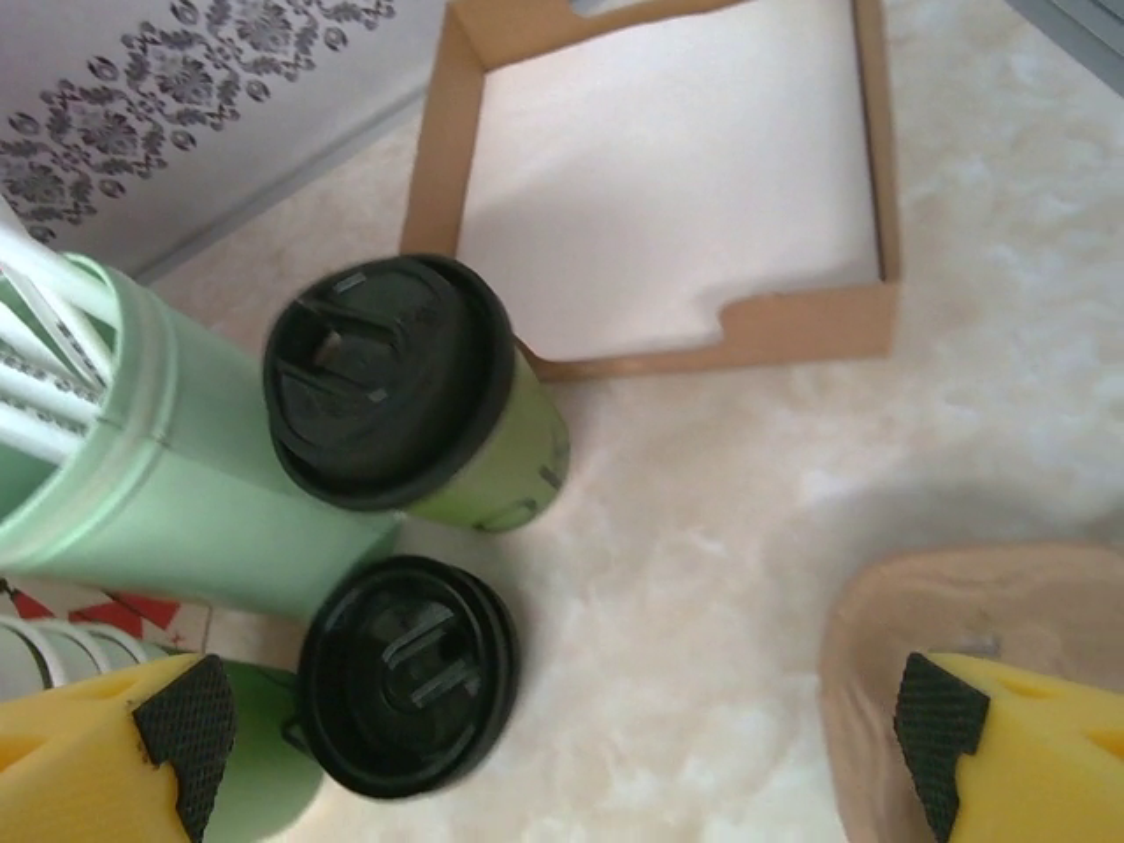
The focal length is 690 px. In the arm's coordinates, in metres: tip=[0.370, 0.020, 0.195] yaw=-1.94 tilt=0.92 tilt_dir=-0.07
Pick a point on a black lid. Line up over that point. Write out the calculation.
Black lid: pixel (408, 677)
Going straight down, the gripper lands at: (744, 712)
Error right in the image ≈ -0.129 m
Error up in the image ≈ 0.014 m
Image right, in the arm's axes = (cos(yaw), sin(yaw)) = (cos(-1.94), sin(-1.94)) = (-0.361, -0.933)
Image up, in the arm's axes = (-sin(yaw), cos(yaw)) = (0.933, -0.361)
Move = error right × image right + error up × image up = -0.129 × (-0.361, -0.933) + 0.014 × (0.933, -0.361) = (0.060, 0.115) m
New position = tip + move = (0.370, 0.020) + (0.060, 0.115) = (0.430, 0.135) m
Length of the move = √(0.060² + 0.115²) = 0.130 m
Lined up before moving (within 0.02 m)? 0.130 ≥ 0.02, so no
